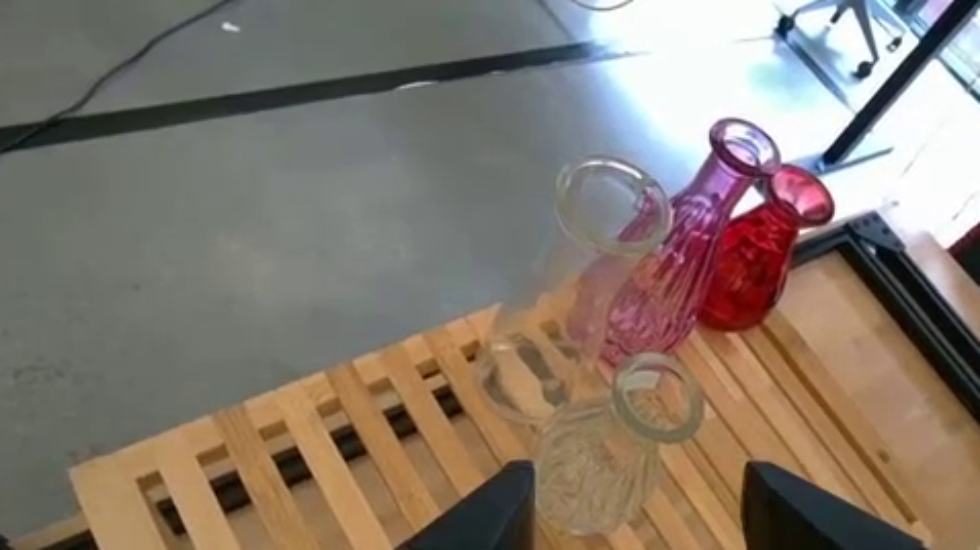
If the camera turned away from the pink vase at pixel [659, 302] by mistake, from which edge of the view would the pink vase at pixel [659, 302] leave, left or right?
right

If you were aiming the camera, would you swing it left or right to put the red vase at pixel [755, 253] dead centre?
right

